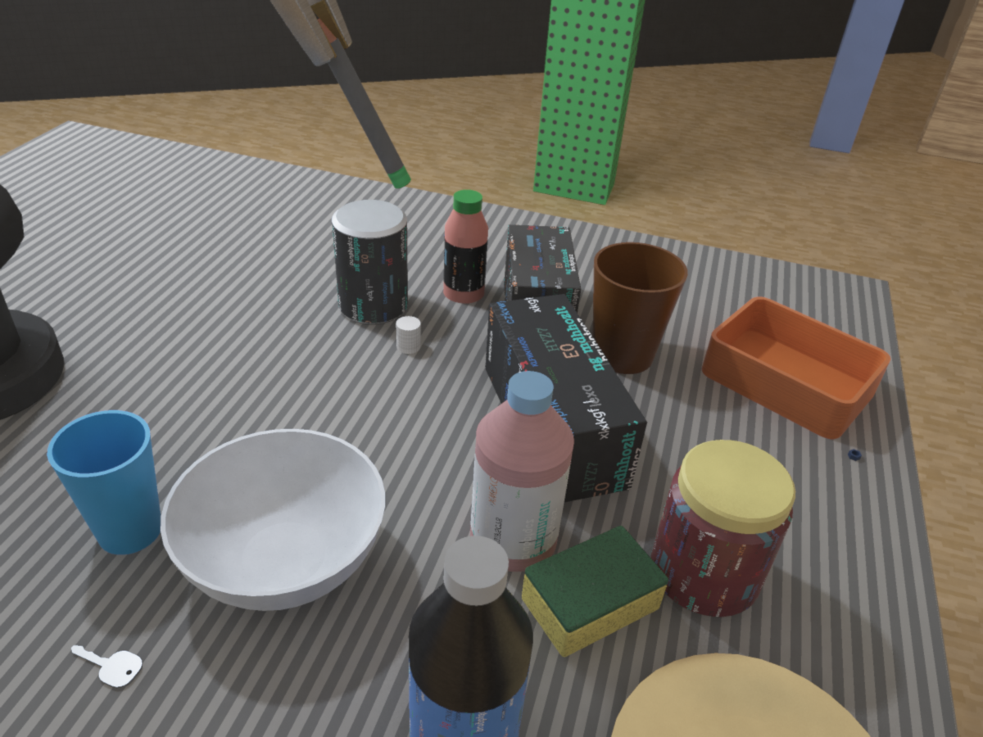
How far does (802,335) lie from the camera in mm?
833

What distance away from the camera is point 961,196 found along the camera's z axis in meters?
2.829

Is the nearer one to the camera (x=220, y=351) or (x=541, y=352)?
(x=541, y=352)

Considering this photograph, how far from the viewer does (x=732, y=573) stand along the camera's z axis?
55.1cm

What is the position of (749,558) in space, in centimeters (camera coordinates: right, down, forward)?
(17.4, 12.8, 54.2)

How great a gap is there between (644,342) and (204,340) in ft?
1.428

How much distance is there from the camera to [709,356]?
0.796 m

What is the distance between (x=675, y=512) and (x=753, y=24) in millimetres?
3756

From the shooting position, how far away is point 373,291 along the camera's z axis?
814 mm

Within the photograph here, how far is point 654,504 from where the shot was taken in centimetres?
67.2

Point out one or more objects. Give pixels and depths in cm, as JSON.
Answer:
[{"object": "marker", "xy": [366, 112], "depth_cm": 56.6}]

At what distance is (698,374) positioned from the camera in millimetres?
810

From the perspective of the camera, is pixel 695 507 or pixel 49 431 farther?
pixel 49 431

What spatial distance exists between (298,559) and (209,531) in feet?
0.228

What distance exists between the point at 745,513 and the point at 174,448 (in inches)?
18.42

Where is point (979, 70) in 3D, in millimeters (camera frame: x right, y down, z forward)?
(1737, -1063, 2874)

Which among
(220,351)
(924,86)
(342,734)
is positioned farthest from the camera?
(924,86)

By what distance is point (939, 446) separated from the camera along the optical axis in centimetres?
181.2
